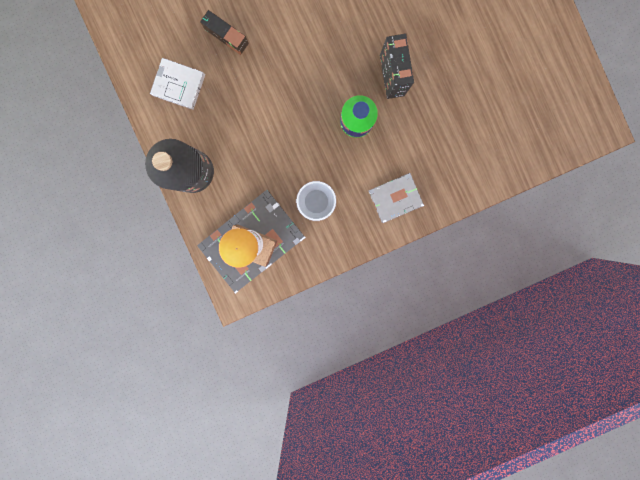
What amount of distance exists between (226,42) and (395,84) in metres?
0.360

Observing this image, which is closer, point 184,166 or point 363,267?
point 184,166

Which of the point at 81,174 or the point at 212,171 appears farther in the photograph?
the point at 81,174

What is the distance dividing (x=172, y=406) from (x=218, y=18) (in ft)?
3.874

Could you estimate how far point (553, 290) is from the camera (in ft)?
6.683

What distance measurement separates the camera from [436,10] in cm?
158.1

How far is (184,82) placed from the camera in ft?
5.106

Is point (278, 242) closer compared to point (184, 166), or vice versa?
point (184, 166)

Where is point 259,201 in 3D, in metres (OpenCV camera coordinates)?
(-0.121, -0.077, 1.566)

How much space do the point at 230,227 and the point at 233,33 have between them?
0.378 metres

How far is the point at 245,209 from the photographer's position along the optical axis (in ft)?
5.138

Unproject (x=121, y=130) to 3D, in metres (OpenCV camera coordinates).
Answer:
(-0.561, -0.309, 2.214)

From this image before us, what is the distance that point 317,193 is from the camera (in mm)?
1589

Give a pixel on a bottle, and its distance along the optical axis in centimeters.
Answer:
[178, 166], 131.9 centimeters

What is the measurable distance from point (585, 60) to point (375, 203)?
515mm

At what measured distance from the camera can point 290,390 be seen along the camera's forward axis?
2.238m

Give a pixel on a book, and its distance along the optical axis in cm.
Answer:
(261, 221), 156.7 cm

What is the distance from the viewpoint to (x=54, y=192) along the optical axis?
2220mm

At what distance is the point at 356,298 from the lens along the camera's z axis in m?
2.229
